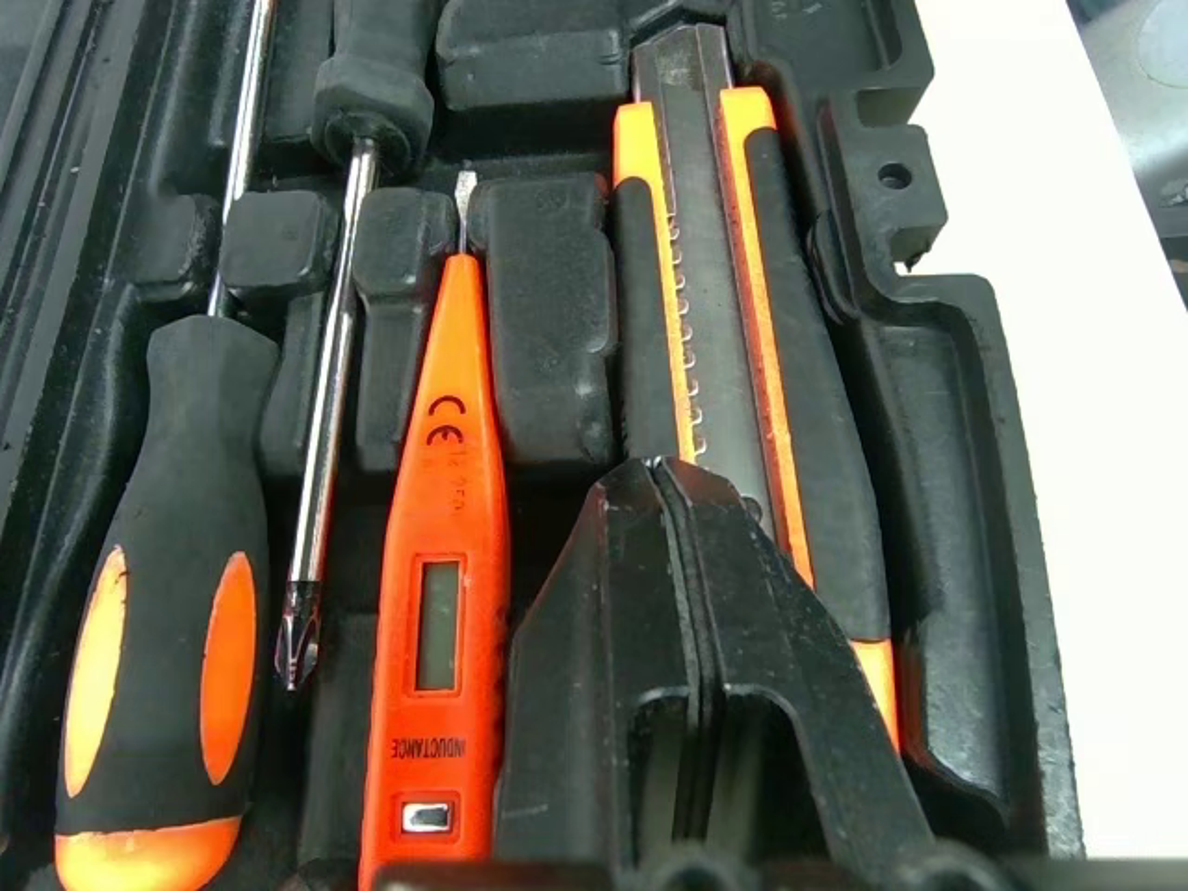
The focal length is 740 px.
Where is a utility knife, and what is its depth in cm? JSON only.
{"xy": [715, 314], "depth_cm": 11.3}
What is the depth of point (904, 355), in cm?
10.3
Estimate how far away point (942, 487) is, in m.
0.095
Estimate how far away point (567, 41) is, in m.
0.132
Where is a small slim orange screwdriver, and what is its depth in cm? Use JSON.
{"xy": [429, 611], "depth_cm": 9.5}
